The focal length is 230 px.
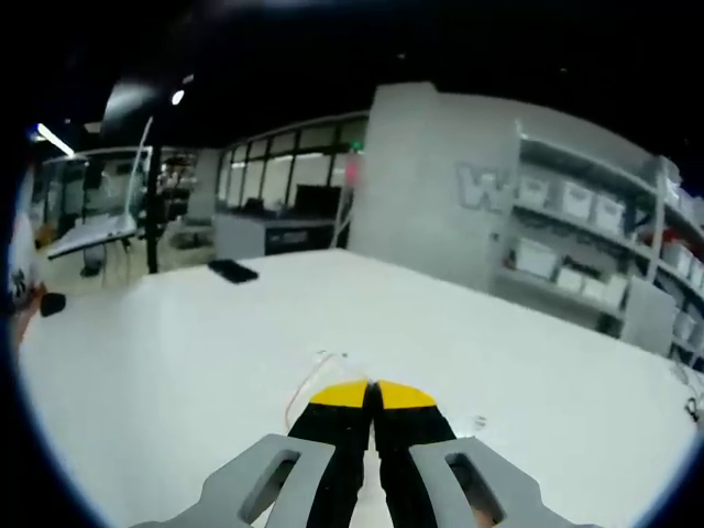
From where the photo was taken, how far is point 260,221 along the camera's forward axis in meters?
1.929

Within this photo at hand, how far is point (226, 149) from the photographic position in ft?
14.433

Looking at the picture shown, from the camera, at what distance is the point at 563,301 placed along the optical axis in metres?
1.702

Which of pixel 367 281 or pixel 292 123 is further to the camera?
pixel 292 123

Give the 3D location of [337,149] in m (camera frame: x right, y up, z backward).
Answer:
(-0.505, 2.138, -3.520)

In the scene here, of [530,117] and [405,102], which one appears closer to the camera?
[530,117]

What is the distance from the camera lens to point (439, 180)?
230.9cm

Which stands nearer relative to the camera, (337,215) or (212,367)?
(212,367)

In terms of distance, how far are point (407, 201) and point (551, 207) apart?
4.998ft

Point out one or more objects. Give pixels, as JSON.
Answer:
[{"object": "bench", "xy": [166, 385]}]

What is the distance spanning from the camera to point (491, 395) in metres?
0.263

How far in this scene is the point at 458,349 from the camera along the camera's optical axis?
38.0cm

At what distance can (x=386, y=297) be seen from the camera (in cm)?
56.5

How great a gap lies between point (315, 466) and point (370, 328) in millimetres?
370

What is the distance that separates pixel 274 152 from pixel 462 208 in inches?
153.74

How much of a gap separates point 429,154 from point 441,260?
3.925 feet

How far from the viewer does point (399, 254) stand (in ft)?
8.530

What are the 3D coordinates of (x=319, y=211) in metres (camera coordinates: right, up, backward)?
(-0.602, 0.806, -2.848)
